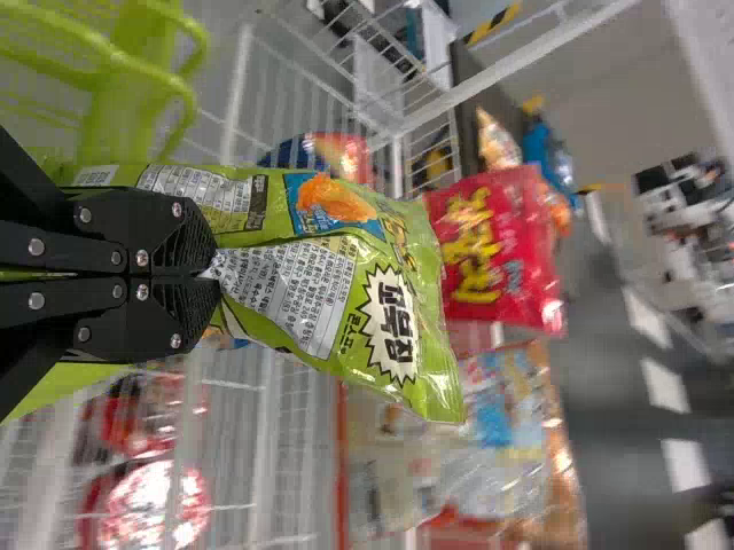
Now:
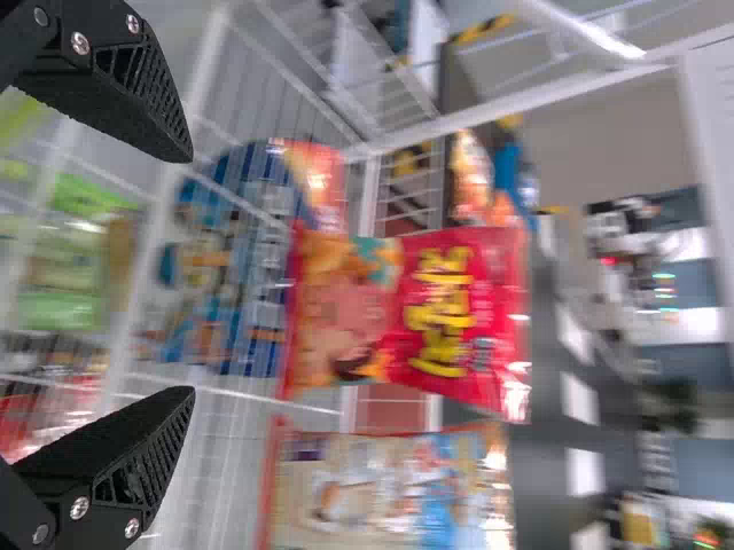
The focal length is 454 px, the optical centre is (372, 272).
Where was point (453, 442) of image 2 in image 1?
[500, 358]
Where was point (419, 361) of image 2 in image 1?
[460, 293]
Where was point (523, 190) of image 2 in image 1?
[558, 169]
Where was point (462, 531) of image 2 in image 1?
[518, 430]
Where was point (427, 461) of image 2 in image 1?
[477, 375]
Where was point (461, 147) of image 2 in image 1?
[487, 134]
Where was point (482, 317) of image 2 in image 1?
[508, 244]
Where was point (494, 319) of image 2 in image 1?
[519, 244]
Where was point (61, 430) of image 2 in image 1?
[160, 418]
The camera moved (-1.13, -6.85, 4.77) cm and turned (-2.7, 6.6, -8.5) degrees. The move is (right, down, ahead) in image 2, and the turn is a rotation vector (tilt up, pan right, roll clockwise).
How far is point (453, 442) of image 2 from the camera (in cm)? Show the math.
Same point in image 1: (500, 358)
Lens distortion: small
Without the rotation = (500, 358) rotated by (2.7, -6.6, 8.5) degrees = (432, 348)
Shift in y = 348 − 442 = -94 px
Pixels from centre = 348 − 272 = 76 px
Depth = (focal length × move down − pixels from centre × move ahead) ÷ shift = (454 × (-6.85) − 76 × 4.77) ÷ (-94) = (-3109.9 − 362.52) ÷ (-94) = -3472.42 ÷ (-94) = 36.9 cm
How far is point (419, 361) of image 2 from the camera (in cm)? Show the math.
Same point in image 1: (460, 293)
Lens distortion: small
Without the rotation = (460, 293) rotated by (2.7, -6.6, 8.5) degrees = (404, 280)
Shift in y = 280 − 361 = -81 px
Pixels from centre = 280 − 272 = 8 px
Depth = (focal length × move down − pixels from centre × move ahead) ÷ shift = (454 × (-6.85) − 8 × 4.77) ÷ (-81) = (-3109.9 − 38.16) ÷ (-81) = -3148.06 ÷ (-81) = 38.9 cm
